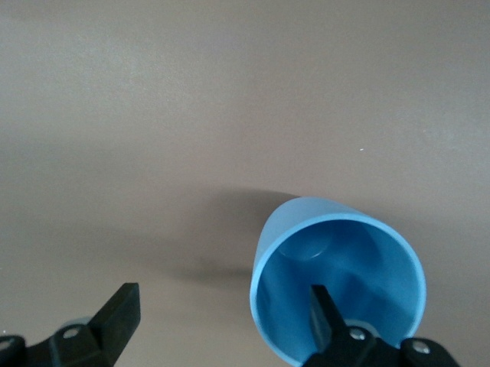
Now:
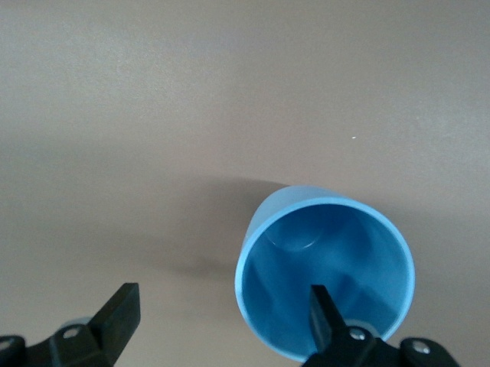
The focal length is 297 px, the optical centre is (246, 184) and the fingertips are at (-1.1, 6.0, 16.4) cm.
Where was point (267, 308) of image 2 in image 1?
[277, 315]
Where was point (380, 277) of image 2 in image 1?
[391, 285]
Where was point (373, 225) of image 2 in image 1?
[383, 238]
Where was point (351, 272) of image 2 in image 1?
[361, 280]
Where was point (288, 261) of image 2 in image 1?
[297, 270]
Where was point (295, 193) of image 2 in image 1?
[306, 208]
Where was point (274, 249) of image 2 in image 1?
[284, 260]
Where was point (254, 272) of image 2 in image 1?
[265, 281]
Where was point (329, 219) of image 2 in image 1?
[339, 230]
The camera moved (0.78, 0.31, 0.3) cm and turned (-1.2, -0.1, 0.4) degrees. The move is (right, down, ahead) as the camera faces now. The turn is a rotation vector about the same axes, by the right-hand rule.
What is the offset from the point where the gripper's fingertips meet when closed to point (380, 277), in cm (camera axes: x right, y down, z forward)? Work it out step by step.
Match in image 1: (391, 285)
Lens distortion: small, but the parallax is too slight for a reliable depth
Depth by eye ≈ 15.2 cm
Right of the camera = (x - centre x) · depth / focal length = (380 - 246) · 15.2 / 297 = 6.9 cm
Down from the camera = (y - centre y) · depth / focal length = (277 - 184) · 15.2 / 297 = 4.8 cm
Offset = (right, down, depth) - fingertips = (6.9, 4.8, 15.2) - (-1.1, 6.0, 16.4) = (8.0, -1.2, -1.2) cm
Would the fingertips close on that exact spot? no
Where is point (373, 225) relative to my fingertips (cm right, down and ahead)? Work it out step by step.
Match in image 1: (383, 238)
Lens distortion: small, but the parallax is too slight for a reliable depth
Depth by eye ≈ 15.0 cm
Right of the camera = (x - centre x) · depth / focal length = (373 - 246) · 15.0 / 297 = 6.4 cm
Down from the camera = (y - centre y) · depth / focal length = (225 - 184) · 15.0 / 297 = 2.1 cm
Offset = (right, down, depth) - fingertips = (6.4, 2.1, 15.0) - (-1.1, 6.0, 16.4) = (7.5, -3.9, -1.4) cm
Would the fingertips close on that exact spot? no
